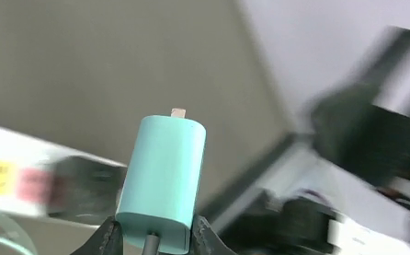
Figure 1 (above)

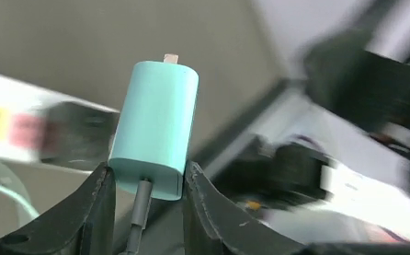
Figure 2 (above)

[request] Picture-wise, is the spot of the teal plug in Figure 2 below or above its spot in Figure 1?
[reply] Above
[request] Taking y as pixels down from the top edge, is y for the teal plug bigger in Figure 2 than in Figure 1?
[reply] No
